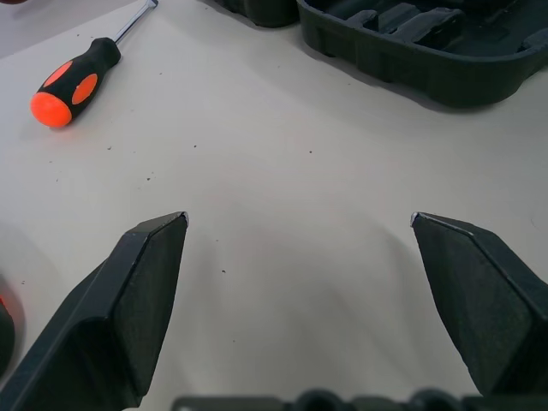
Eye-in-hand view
I'd like to know which is nearer the camera: the point at (323, 40) or the point at (221, 29).
The point at (323, 40).
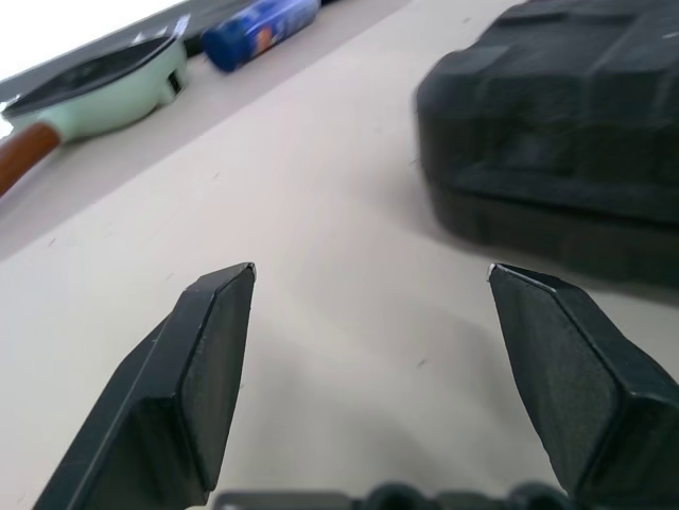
I'd like to know which is nearer the camera: the point at (343, 312) or the point at (90, 112).
The point at (343, 312).
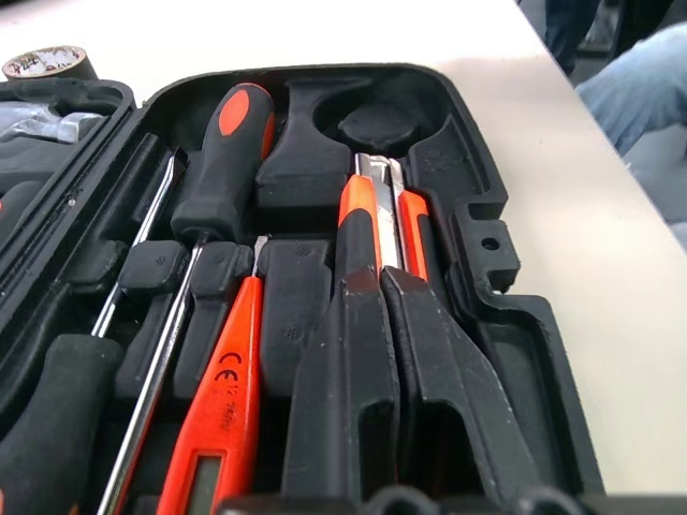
I'd like to know which is nearer the camera: the point at (176, 109) or the point at (42, 212).
The point at (42, 212).
